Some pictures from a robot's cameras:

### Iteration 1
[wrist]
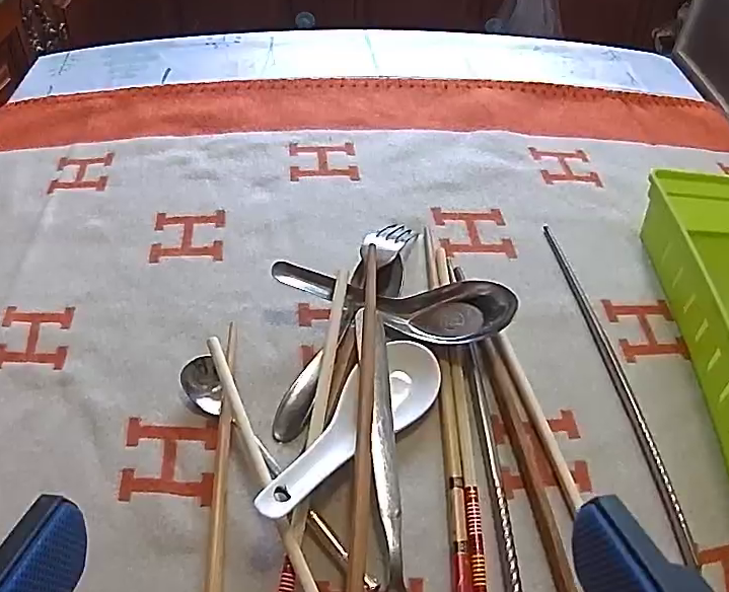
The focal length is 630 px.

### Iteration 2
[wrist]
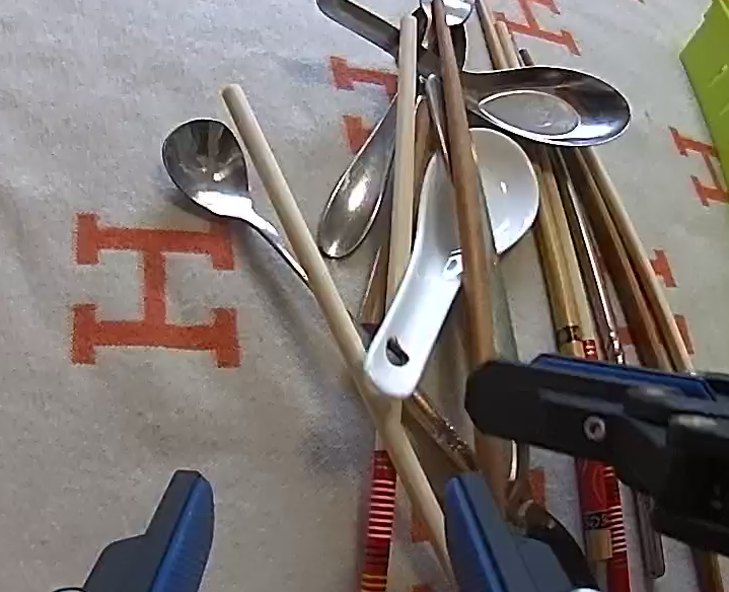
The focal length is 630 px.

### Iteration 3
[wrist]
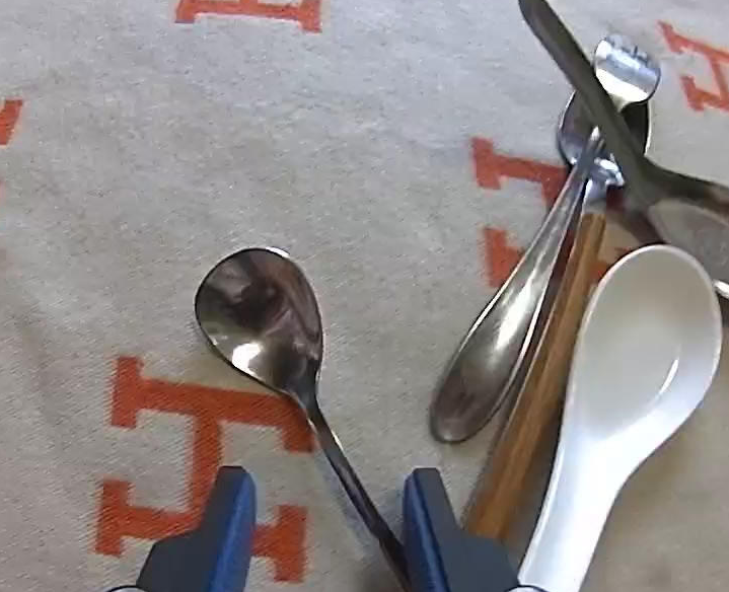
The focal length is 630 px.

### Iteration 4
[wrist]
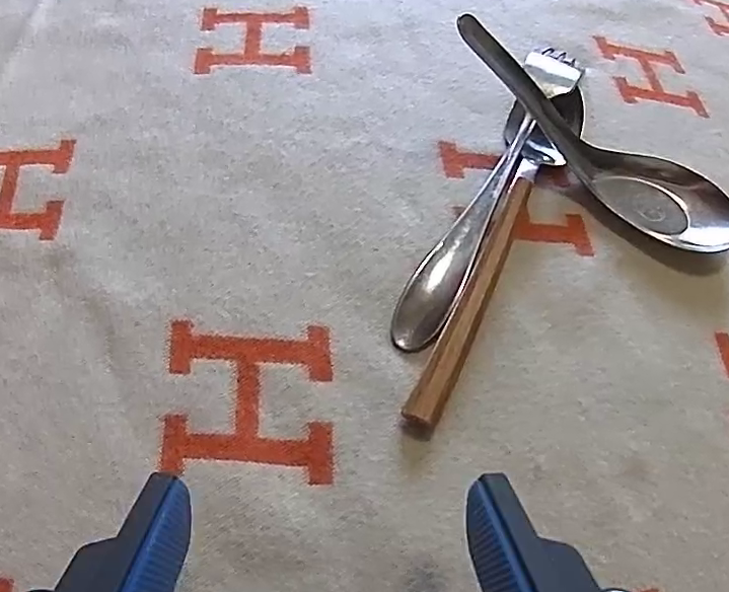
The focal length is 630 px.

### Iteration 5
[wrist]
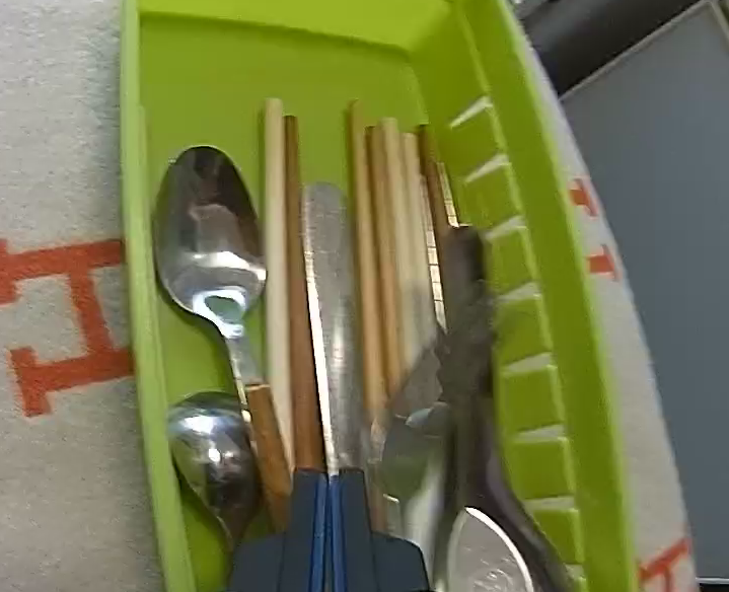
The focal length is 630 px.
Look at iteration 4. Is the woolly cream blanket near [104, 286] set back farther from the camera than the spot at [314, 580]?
yes
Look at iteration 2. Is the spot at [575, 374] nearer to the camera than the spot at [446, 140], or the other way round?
spot at [575, 374]
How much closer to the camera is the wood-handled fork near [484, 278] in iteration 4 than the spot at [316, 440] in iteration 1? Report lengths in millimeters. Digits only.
91
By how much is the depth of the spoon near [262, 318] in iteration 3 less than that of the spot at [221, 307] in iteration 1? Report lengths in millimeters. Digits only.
197
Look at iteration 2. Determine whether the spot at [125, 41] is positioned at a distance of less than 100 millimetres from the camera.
no
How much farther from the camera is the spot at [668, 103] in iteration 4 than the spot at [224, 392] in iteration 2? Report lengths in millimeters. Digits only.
81
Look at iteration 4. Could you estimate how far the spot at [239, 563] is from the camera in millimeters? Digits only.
143
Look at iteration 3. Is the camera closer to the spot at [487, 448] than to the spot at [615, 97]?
yes
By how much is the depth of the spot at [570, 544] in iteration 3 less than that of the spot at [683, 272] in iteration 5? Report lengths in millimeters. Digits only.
436
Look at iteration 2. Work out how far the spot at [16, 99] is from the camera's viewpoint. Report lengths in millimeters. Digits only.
173
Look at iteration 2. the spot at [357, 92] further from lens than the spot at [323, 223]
yes
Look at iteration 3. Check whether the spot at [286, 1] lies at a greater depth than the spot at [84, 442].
yes
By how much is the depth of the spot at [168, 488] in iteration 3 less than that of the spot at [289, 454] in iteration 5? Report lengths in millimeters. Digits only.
26
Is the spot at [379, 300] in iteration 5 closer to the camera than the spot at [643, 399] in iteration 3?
no
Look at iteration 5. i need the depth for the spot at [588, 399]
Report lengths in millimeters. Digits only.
158
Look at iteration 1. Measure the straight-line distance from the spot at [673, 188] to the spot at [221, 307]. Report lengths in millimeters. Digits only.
295
